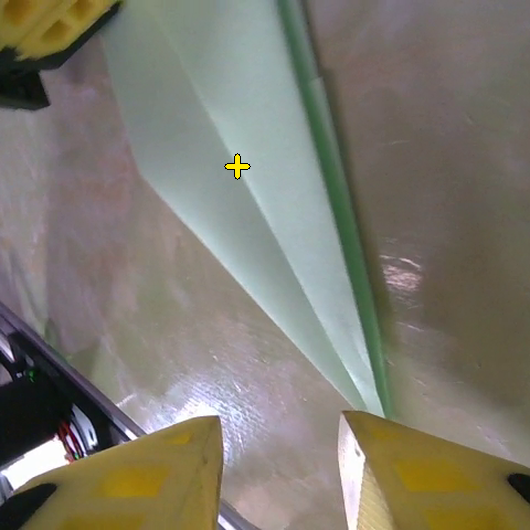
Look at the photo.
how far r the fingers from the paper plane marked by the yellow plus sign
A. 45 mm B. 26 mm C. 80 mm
C. 80 mm
